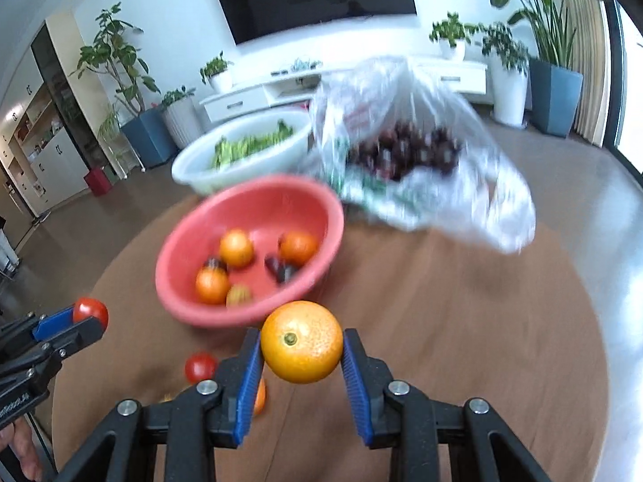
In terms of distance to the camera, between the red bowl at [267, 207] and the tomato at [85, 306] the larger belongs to the red bowl.
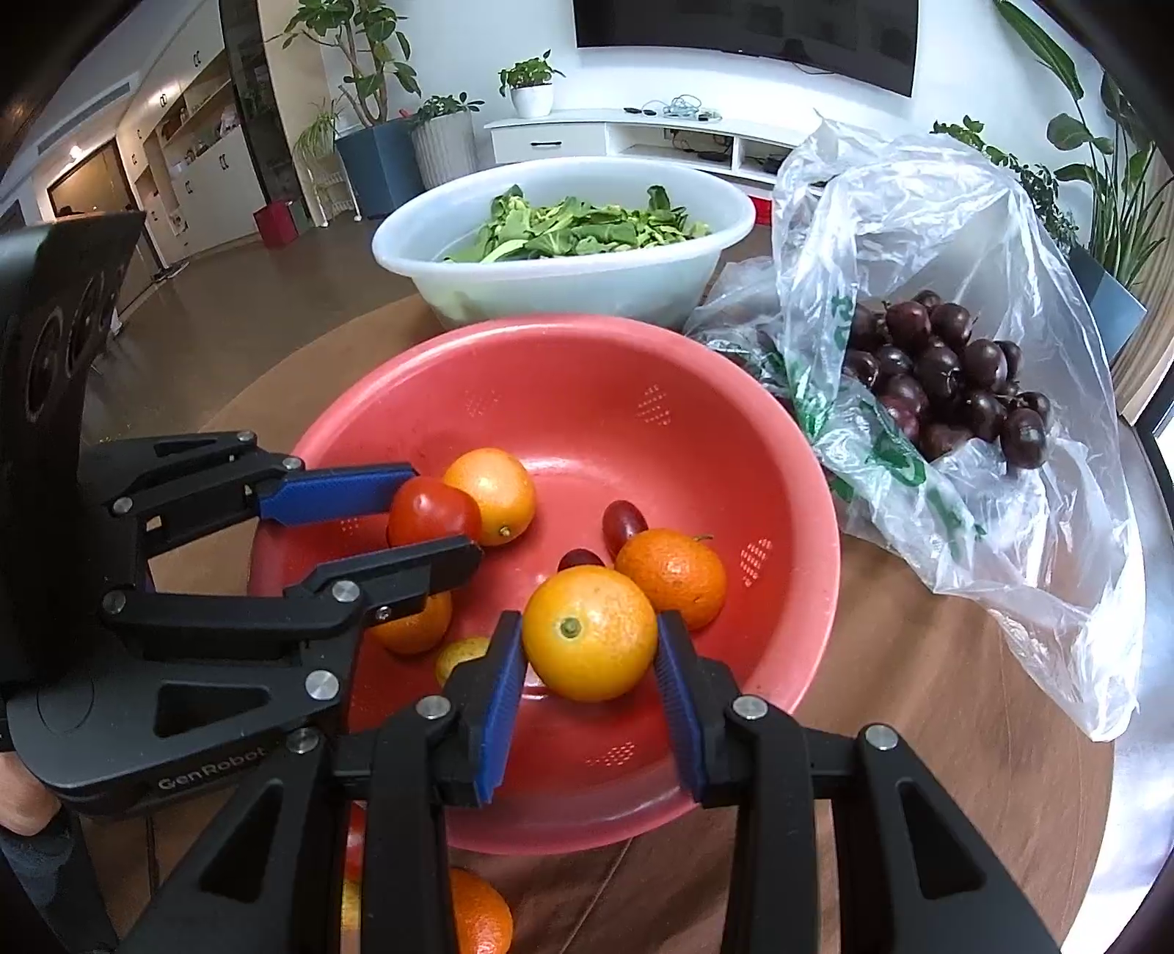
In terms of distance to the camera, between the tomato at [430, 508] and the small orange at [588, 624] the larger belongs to the tomato.
